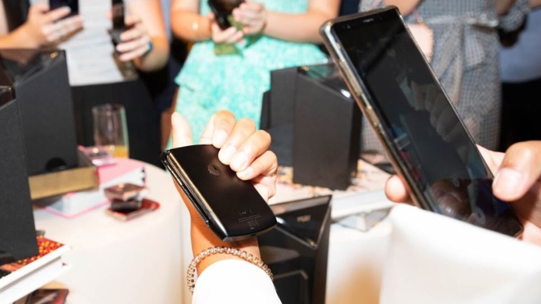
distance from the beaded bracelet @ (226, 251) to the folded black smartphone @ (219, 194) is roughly 4.2cm
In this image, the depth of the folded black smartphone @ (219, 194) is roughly 63.5cm.
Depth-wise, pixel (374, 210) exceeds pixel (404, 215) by 36.6cm.
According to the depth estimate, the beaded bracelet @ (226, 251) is 62.5cm from the camera.
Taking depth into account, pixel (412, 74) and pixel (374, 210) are 24.3cm apart.
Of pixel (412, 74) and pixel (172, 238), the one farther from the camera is pixel (172, 238).
